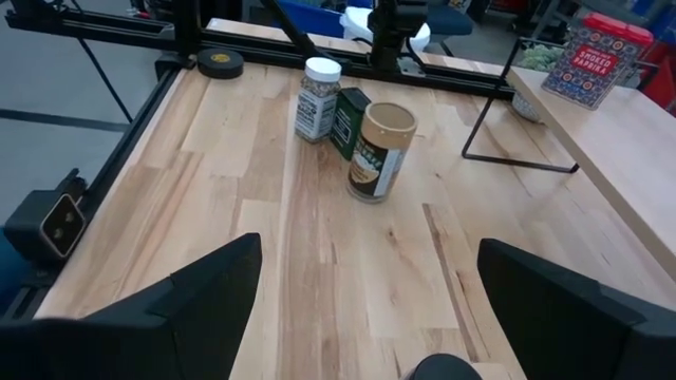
lateral gap from the gripper to the white-lidded jar at (316, 97) ... Left 40 mm
gap fingertips the tan cylinder at (381, 150) ... 268 mm
the white-lidded jar at (316, 97) distance from lens ... 442 mm
end effector advance needed to reach the dark square tin at (351, 120) ... 349 mm
